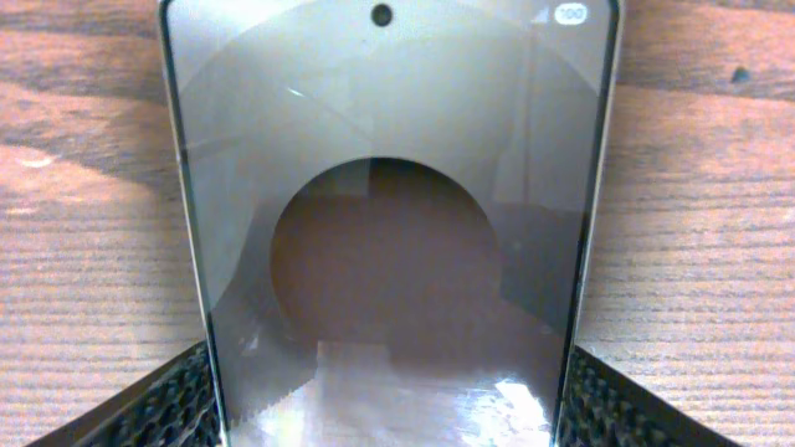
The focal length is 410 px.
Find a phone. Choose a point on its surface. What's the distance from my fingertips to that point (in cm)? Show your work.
Where the fingertips would meet: at (396, 366), depth ≈ 9.5 cm
Phone: at (390, 123), depth ≈ 7.7 cm
Forward = object depth - fingertip depth = 7.7 - 9.5 = -1.8 cm
Right of the fingertips ≈ -0.1 cm
Down from the fingertips ≈ -5.3 cm
Total distance = √(forward² + right² + down²) = √((-1.8)² + (-0.1)² + (-5.3)²) = 5.6 cm
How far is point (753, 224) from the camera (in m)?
0.084
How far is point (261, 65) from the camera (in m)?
0.074
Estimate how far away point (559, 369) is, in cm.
9.5
